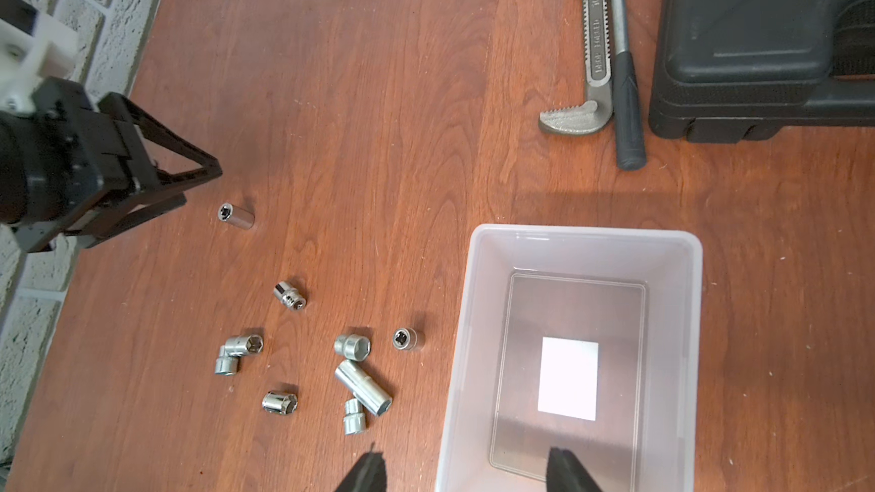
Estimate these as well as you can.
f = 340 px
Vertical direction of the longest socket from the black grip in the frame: down
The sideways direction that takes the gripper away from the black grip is left.
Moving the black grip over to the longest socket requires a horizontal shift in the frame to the left.
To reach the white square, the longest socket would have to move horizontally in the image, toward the right.
